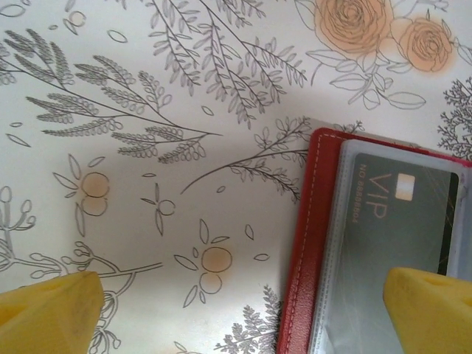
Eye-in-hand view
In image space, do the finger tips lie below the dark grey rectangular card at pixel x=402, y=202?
Yes.
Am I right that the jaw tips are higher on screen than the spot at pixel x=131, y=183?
No.
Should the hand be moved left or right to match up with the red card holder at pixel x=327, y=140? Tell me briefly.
For the red card holder at pixel x=327, y=140, it's right.
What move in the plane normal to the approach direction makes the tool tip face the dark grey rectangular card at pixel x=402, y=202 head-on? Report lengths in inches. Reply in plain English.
2.7 inches right and 0.3 inches up to line up with the dark grey rectangular card at pixel x=402, y=202.
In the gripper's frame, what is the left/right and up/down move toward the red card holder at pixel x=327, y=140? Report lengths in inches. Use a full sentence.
It's 1.4 inches right and 1.2 inches up in the gripper's frame.
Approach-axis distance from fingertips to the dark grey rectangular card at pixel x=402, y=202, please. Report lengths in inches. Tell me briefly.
It's 1.5 inches.
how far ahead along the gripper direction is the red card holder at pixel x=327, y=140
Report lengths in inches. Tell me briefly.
That'd be 2.0 inches.
